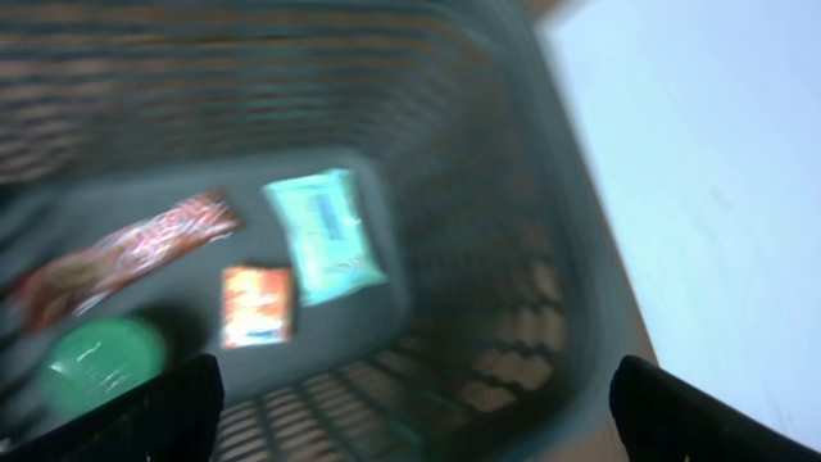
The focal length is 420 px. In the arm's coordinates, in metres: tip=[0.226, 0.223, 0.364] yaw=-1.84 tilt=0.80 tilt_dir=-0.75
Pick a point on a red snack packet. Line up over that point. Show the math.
Red snack packet: at (84, 276)
Where the gripper would land: (257, 340)
Gap right in the image ≈ -0.140 m
Gap up in the image ≈ 0.049 m
Image right, in the arm's axes = (cos(yaw), sin(yaw)) = (cos(-1.84), sin(-1.84)) = (-0.266, -0.964)
Image up, in the arm's axes = (-sin(yaw), cos(yaw)) = (0.964, -0.266)
Move = gap right × image right + gap up × image up = -0.140 × (-0.266, -0.964) + 0.049 × (0.964, -0.266) = (0.084, 0.122) m
Target = tip + move = (0.226, 0.223) + (0.084, 0.122) = (0.310, 0.345) m
Length of the move = √(0.084² + 0.122²) = 0.148 m
Lined up already (within 0.02 m)? 0.148 ≥ 0.02, so no
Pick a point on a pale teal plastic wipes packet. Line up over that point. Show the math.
Pale teal plastic wipes packet: at (312, 199)
Where the gripper would land: (257, 340)
Gap right in the image ≈ 0.042 m
Gap up in the image ≈ 0.142 m
Image right, in the arm's axes = (cos(yaw), sin(yaw)) = (cos(-1.84), sin(-1.84)) = (-0.266, -0.964)
Image up, in the arm's axes = (-sin(yaw), cos(yaw)) = (0.964, -0.266)
Move = gap right × image right + gap up × image up = 0.042 × (-0.266, -0.964) + 0.142 × (0.964, -0.266) = (0.126, -0.078) m
Target = tip + move = (0.226, 0.223) + (0.126, -0.078) = (0.352, 0.145) m
Length of the move = √(0.126² + (-0.078)²) = 0.148 m
Lined up already (within 0.02 m)? 0.148 ≥ 0.02, so no
